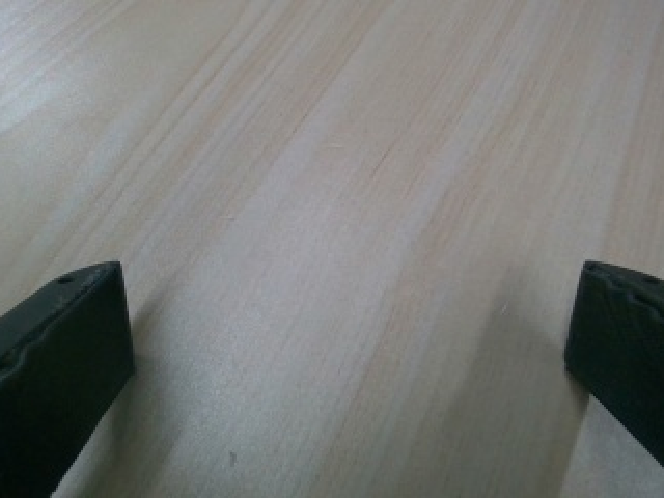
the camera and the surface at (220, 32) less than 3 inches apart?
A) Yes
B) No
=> B
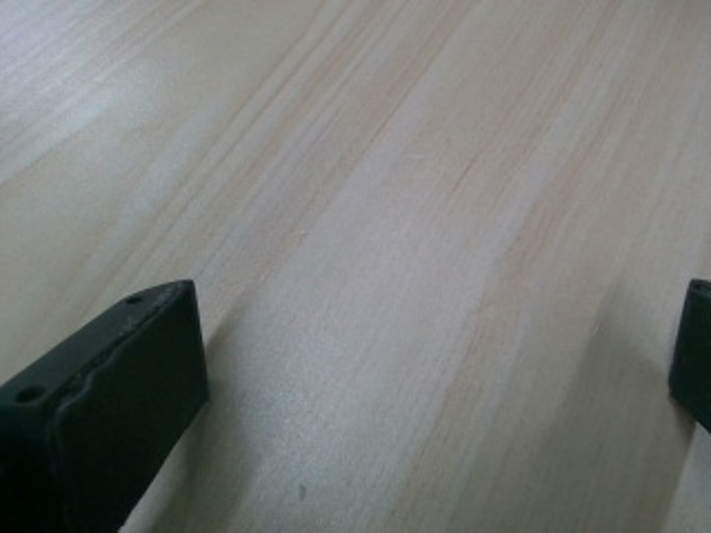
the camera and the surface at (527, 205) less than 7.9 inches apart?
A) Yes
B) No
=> A
